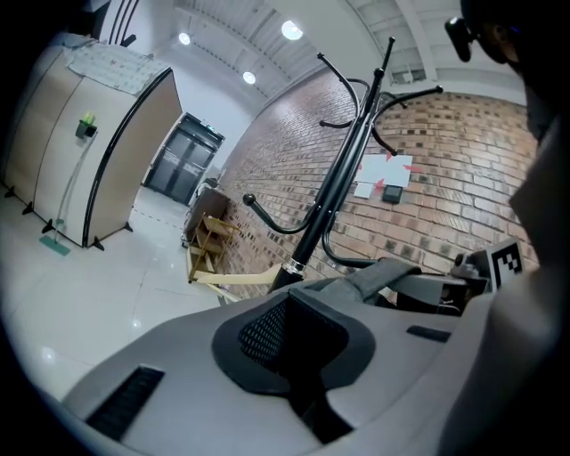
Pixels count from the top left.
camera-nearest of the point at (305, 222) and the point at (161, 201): point at (305, 222)
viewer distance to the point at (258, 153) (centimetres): 202.9
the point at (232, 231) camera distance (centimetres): 157.6
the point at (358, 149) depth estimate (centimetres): 23.7
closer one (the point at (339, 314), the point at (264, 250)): point at (339, 314)
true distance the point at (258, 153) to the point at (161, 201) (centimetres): 292.2
